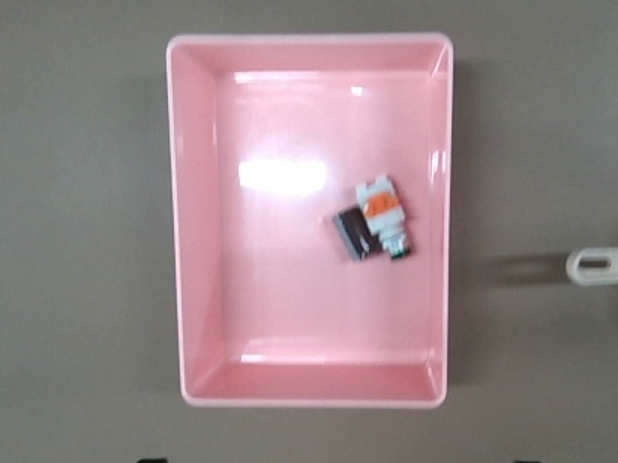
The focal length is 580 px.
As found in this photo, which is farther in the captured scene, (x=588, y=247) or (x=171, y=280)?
(x=171, y=280)

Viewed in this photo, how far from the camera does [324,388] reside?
1.829ft

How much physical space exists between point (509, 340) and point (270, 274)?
0.262 meters

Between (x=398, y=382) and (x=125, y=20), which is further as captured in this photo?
(x=125, y=20)

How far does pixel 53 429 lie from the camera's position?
2.163 feet

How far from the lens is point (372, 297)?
0.608 metres

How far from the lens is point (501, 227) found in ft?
1.923

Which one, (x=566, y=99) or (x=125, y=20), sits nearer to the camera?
(x=566, y=99)

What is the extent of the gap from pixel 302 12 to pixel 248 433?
44.5cm

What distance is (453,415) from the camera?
0.600 meters

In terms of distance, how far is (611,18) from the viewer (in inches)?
22.17

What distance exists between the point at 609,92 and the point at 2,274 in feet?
2.176

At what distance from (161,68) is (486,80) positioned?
0.331m

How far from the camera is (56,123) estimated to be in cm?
64.2

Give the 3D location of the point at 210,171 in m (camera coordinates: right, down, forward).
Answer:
(-0.096, -0.059, 0.603)

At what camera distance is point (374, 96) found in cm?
59.8

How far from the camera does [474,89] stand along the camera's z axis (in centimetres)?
58.4

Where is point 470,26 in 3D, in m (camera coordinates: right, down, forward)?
(0.162, -0.205, 0.582)

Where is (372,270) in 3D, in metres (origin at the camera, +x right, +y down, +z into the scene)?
(0.068, 0.041, 0.606)

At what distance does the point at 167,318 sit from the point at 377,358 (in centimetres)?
22.8

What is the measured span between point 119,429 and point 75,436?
5.0cm
